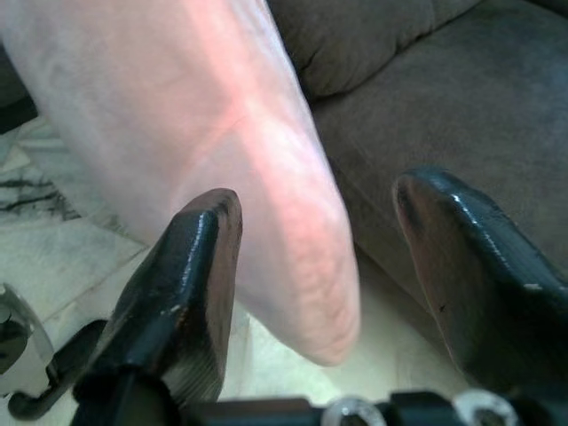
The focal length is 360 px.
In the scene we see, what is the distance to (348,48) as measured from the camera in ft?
1.335

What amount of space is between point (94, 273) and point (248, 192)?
0.653m

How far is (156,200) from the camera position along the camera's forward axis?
7.95 inches

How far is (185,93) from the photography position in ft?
0.572

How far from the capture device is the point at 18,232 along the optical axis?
0.722m

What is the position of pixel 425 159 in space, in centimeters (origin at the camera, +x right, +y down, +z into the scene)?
(17.4, -5.5, 43.6)

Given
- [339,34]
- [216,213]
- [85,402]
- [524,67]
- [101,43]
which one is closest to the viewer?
[85,402]

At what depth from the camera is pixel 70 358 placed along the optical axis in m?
0.593

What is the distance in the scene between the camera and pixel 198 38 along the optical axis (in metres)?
0.165

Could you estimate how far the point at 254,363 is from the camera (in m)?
0.680

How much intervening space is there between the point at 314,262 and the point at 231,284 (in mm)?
117

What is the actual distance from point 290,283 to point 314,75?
0.952 ft

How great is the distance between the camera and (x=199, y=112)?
17.6cm

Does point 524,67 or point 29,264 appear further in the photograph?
point 29,264

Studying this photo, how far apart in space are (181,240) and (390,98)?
0.447m

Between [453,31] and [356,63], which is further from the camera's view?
[453,31]

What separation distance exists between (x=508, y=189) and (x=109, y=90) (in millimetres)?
424

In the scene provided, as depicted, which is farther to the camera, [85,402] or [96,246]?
[96,246]

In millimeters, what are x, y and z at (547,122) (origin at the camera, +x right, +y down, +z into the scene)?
(330, -102, 446)

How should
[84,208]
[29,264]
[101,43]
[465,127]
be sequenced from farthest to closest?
[84,208] → [29,264] → [465,127] → [101,43]

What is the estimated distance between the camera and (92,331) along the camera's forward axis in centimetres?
62.2

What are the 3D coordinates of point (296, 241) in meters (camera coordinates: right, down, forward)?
(0.007, 0.019, 0.187)

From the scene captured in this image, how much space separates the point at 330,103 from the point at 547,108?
0.277 meters
